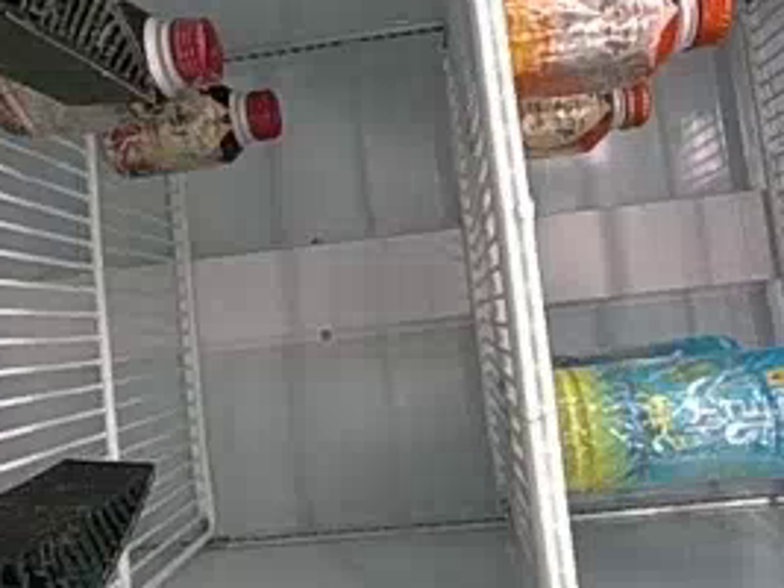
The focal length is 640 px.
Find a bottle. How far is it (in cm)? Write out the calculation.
Location: (776, 413)
Opposite edges: (750, 350), (765, 476)
Size in pixels = √((765 − 750)² + (476 − 350)²) = 127 px
Physical size ≈ 6.2 cm
Distance = focal length × physical size ÷ size in pixels = 640 × 6.2 ÷ 127 = 31.2 cm
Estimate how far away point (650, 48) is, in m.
0.332
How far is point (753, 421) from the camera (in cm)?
30.5
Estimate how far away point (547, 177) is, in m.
0.629
